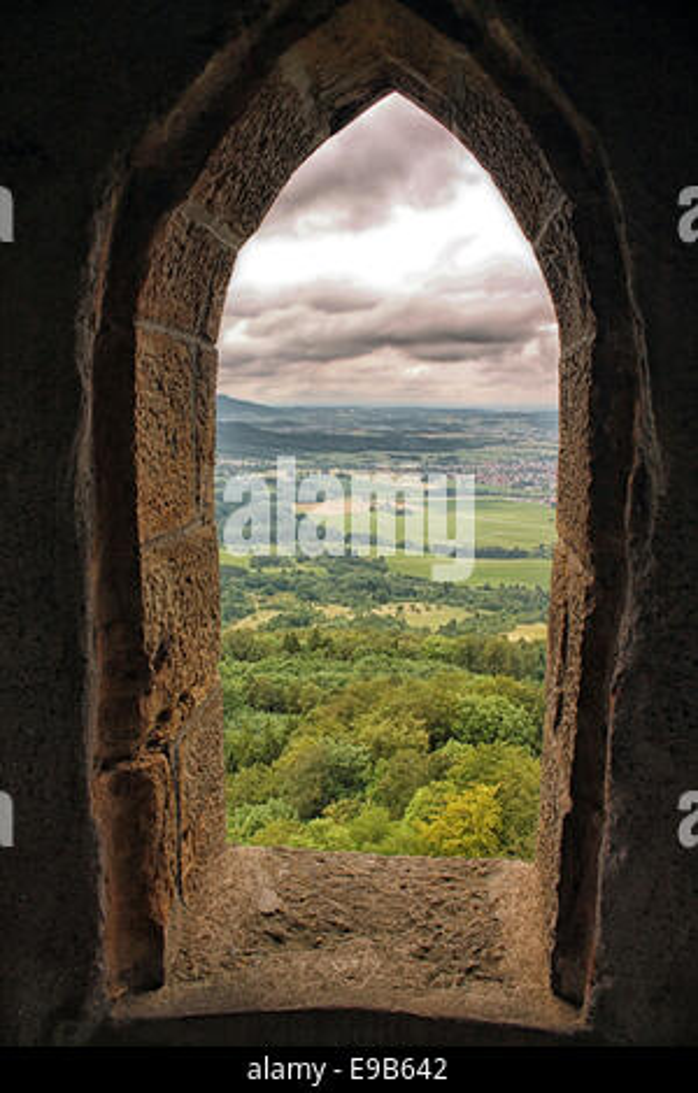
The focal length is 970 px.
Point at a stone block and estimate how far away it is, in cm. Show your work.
Pixel: (138, 866)
Edge pixels: (136, 987), (138, 759)
Apparent size = √((138 - 136)² + (987 - 759)²) = 228 px
Physical size ≈ 35.0 cm
Depth = focal length × physical size / apparent size = 970 × 35.0 / 228 = 148.9 cm
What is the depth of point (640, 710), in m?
1.357
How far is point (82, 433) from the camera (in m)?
1.365
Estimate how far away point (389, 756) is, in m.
2.046
